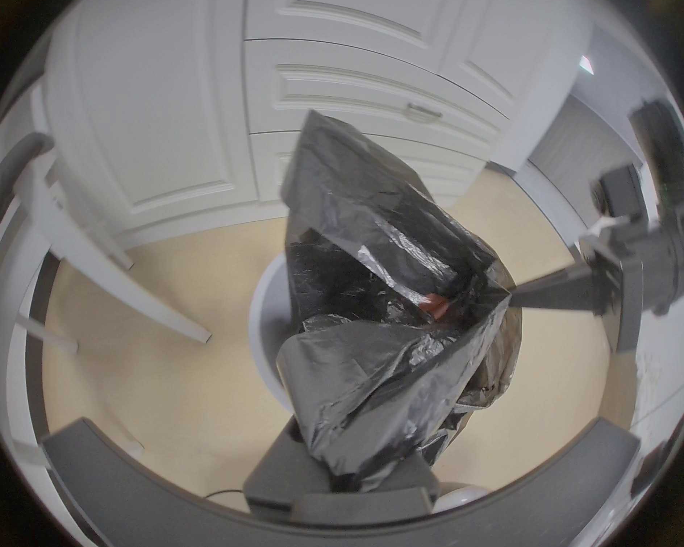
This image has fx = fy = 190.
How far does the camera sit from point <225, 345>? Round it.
0.34 metres
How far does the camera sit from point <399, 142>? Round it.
0.42 metres
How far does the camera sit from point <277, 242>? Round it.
0.50 metres
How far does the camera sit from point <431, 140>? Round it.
0.43 metres
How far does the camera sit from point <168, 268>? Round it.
0.40 metres
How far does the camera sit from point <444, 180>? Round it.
0.59 metres
